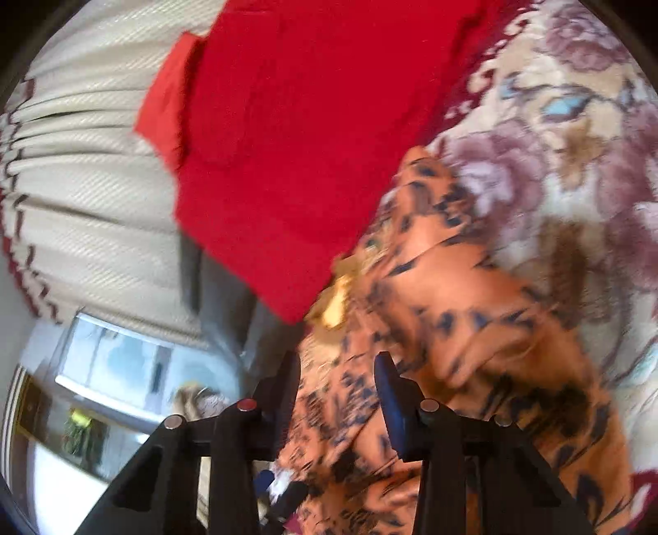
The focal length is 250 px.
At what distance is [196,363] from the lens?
121.2 centimetres

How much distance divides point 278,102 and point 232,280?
48.1cm

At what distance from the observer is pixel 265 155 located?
16.37 inches

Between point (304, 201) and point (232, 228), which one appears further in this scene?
point (232, 228)

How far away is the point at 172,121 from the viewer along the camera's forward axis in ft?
1.458

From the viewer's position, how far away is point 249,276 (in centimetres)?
58.1

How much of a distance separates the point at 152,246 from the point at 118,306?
554 mm

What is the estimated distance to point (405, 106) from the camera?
10.64 inches

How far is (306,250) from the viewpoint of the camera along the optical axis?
475mm

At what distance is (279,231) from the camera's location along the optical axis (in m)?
0.482

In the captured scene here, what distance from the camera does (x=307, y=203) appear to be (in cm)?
42.6

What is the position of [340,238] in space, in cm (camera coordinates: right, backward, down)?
(1.3, -43.4, -8.5)

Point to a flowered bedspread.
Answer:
[555, 124]

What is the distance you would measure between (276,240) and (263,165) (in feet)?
0.503

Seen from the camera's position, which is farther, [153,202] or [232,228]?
[153,202]

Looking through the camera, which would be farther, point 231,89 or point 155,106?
point 155,106

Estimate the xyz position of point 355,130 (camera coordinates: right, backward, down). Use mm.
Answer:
(33, -324, -233)

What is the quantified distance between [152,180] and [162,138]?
0.267 metres
